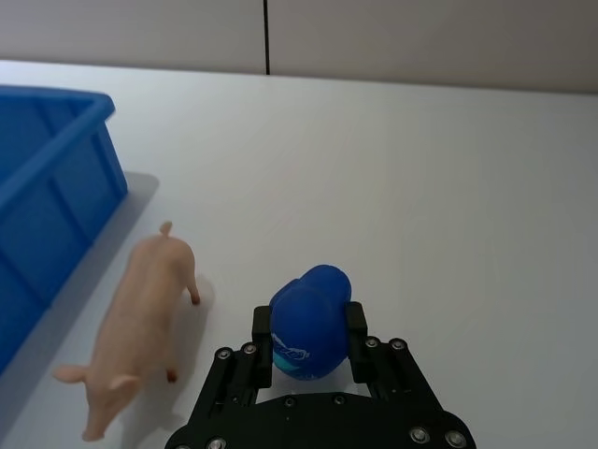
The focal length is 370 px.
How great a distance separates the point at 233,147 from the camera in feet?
1.060

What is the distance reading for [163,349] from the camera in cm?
15.8

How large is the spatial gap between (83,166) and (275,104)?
210 mm

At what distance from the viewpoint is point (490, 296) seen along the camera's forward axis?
0.216m

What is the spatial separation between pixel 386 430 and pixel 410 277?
5.38 inches

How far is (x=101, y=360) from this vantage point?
5.51 inches

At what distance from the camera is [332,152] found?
0.320 meters

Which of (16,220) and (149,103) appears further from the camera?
(149,103)

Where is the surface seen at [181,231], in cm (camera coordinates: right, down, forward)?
(-7.8, 0.4, 25.0)

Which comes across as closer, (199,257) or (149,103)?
(199,257)

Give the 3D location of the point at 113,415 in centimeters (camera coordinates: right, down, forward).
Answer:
(-7.1, 7.3, 14.0)

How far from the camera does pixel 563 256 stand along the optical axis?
0.784ft

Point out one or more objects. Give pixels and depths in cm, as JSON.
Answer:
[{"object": "blue toy", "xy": [310, 296], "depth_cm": 16.1}]

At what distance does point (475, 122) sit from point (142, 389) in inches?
14.21

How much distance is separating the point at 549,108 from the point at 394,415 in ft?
1.349

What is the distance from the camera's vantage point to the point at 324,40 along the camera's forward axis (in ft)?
1.344

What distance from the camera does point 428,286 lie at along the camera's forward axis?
22.1cm

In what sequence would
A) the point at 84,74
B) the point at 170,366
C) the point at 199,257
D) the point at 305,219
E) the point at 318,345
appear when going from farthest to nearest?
the point at 84,74 > the point at 305,219 > the point at 199,257 > the point at 170,366 > the point at 318,345
